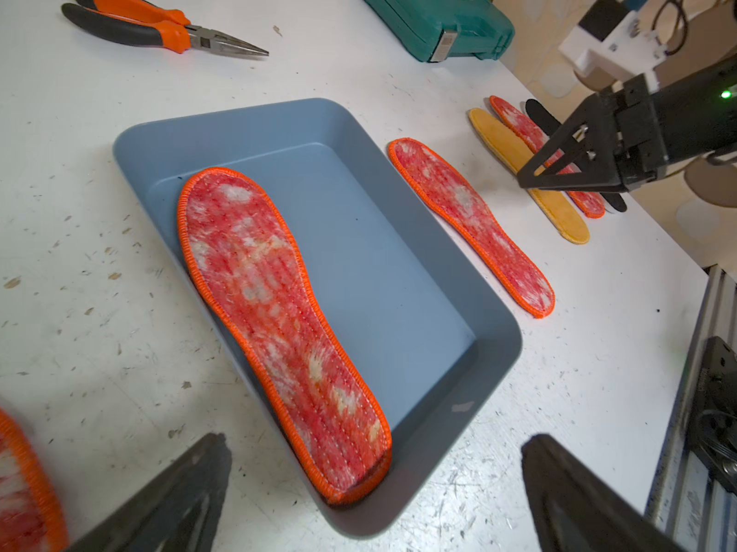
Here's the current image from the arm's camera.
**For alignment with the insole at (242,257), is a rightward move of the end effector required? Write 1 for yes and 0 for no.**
0

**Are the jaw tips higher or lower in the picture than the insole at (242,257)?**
The jaw tips are lower in the picture.

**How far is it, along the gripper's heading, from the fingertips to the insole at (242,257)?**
5.3 in or so.

